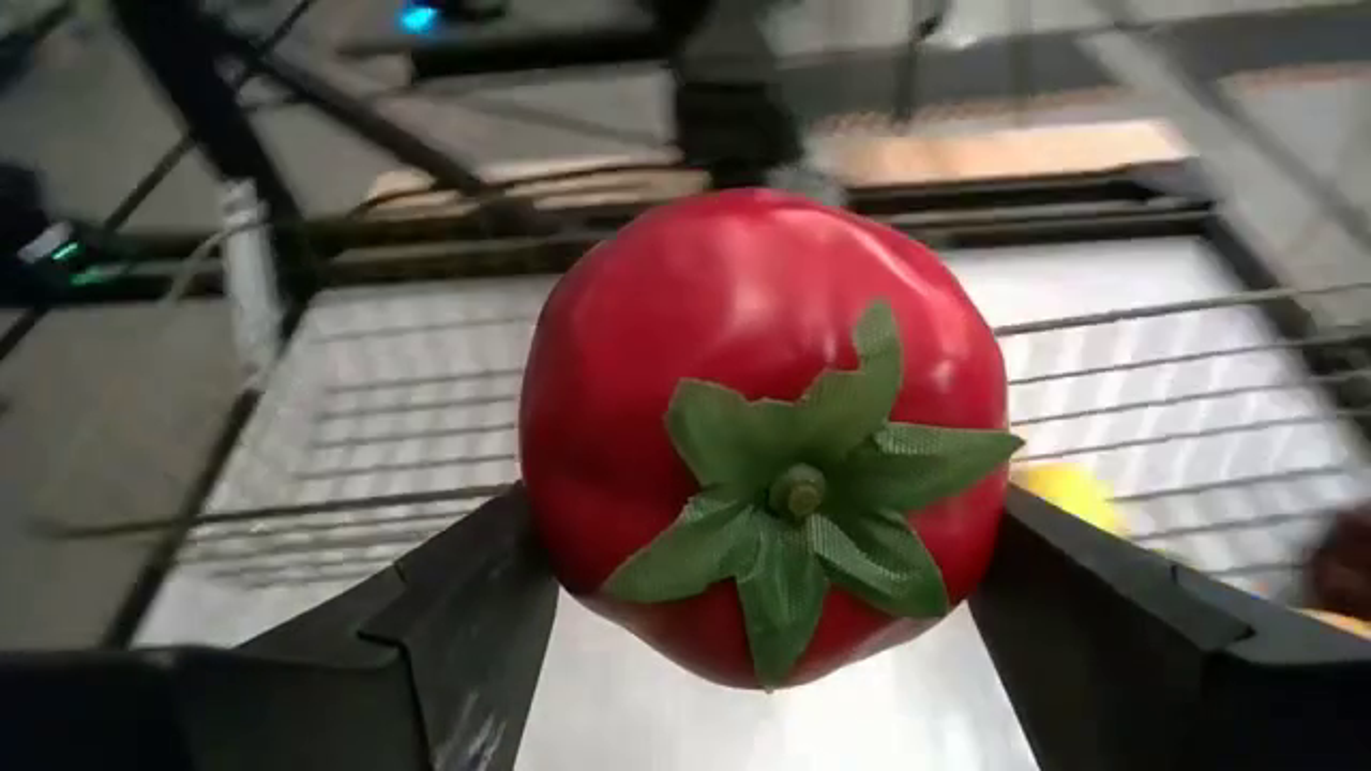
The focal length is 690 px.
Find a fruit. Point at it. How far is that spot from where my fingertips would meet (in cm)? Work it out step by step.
Where the fingertips would meet: pixel (757, 506), depth ≈ 10.9 cm
Fruit: pixel (767, 446), depth ≈ 7.9 cm
Ahead = object depth - fingertip depth = 7.9 - 10.9 = -3.0 cm
Right of the fingertips ≈ -0.2 cm
Down from the fingertips ≈ -1.2 cm
Total distance = √(ahead² + right² + down²) = √((-3.0)² + (-0.2)² + (-1.2)²) = 3.2 cm
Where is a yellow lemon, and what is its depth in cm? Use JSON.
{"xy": [1059, 482], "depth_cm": 36.0}
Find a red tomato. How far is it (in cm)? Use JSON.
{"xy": [720, 296], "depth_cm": 8.0}
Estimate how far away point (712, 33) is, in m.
0.478
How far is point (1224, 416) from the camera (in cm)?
44.7
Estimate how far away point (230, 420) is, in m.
0.501
